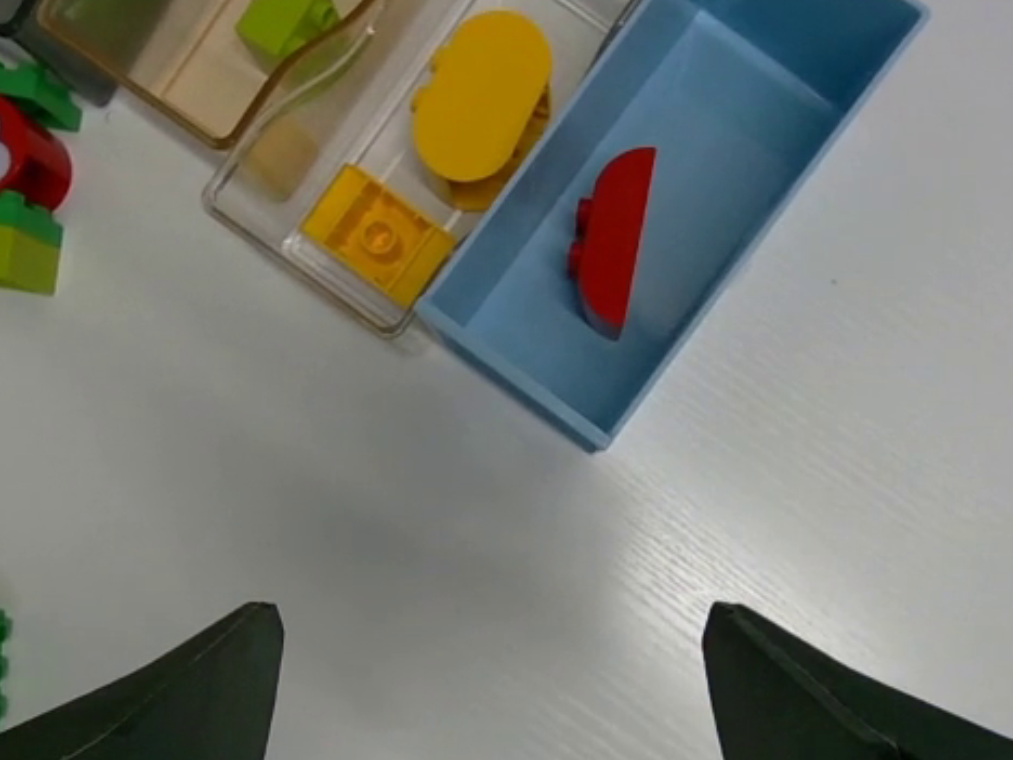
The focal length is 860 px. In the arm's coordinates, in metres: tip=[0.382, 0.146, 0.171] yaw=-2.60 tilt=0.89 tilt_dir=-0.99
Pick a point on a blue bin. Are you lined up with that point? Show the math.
Blue bin: pixel (734, 70)
Going straight down, the gripper lands at: (520, 567)
Gap right in the picture ≈ 0.084 m
Gap up in the picture ≈ 0.190 m
Picture right, in the arm's axes = (cos(yaw), sin(yaw)) = (cos(-2.60), sin(-2.60)) = (-0.857, -0.516)
Picture up, in the arm's axes = (-sin(yaw), cos(yaw)) = (0.516, -0.857)
Move = gap right * picture right + gap up * picture up = 0.084 * (-0.857, -0.516) + 0.190 * (0.516, -0.857) = (0.026, -0.206) m
Goal = tip + move = (0.382, 0.146) + (0.026, -0.206) = (0.408, -0.060) m
Length of the move = sqrt(0.026^2 + (-0.206)^2) = 0.208 m
Lined up (within 0.02 m)? 0.208 >= 0.02, so no
